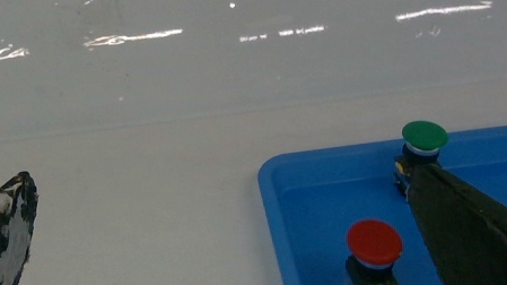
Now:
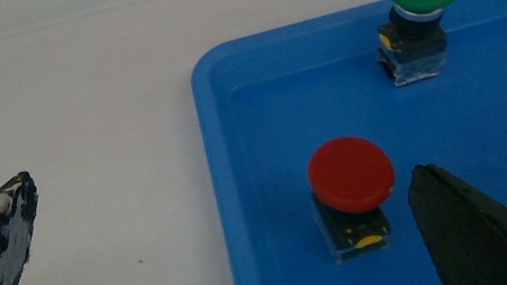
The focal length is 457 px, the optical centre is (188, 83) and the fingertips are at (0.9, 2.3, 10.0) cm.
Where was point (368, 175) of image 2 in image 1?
[385, 242]
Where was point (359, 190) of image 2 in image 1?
[379, 251]
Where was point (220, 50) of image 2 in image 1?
[280, 158]
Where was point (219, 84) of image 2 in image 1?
[277, 183]
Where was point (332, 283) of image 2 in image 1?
out of view
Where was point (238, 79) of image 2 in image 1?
[291, 182]
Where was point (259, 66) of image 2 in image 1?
[306, 174]
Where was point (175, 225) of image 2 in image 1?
[241, 280]
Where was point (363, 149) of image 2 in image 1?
[382, 226]
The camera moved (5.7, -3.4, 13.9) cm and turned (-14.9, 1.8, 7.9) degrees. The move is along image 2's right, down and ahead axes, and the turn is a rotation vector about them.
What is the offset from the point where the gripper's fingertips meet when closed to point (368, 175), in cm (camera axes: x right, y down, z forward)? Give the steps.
Match in image 1: (385, 242)
Lens distortion: small
Corrected for the turn = (385, 242) rotated by (14.9, -1.8, -7.9) degrees = (370, 91)
Disparity in y = 91 - 175 = -84 px
Pixels from centre = 91 - 83 = 8 px
Depth = (focal length * move down - pixels from centre * move ahead) / disparity = (457 * (-3.4) - 8 * 13.9) / (-84) = (-1553.8 - 111.2) / (-84) = -1665 / (-84) = 19.8 cm
Right of the camera = (x - centre x) * depth / focal length = (368 - 188) * 19.8 / 457 = 7.8 cm
Down from the camera = (y - centre y) * depth / focal length = (175 - 83) * 19.8 / 457 = 4.0 cm
Offset = (right, down, depth) - fingertips = (7.8, 4.0, 19.8) - (0.9, 2.3, 10.0) = (6.9, 1.7, 9.8) cm
Between the fingers? no
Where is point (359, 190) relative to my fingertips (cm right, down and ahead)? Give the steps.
Match in image 1: (379, 251)
Lens distortion: small
Corrected for the turn = (379, 251) rotated by (14.9, -1.8, -7.9) degrees = (365, 100)
Disparity in y = 100 - 190 = -90 px
Pixels from centre = 100 - 83 = 17 px
Depth = (focal length * move down - pixels from centre * move ahead) / disparity = (457 * (-3.4) - 17 * 13.9) / (-90) = (-1553.8 - 236.3) / (-90) = -1790.1 / (-90) = 19.9 cm
Right of the camera = (x - centre x) * depth / focal length = (359 - 188) * 19.9 / 457 = 7.4 cm
Down from the camera = (y - centre y) * depth / focal length = (190 - 83) * 19.9 / 457 = 4.7 cm
Offset = (right, down, depth) - fingertips = (7.4, 4.7, 19.9) - (0.9, 2.3, 10.0) = (6.5, 2.4, 9.9) cm
Between the fingers? no
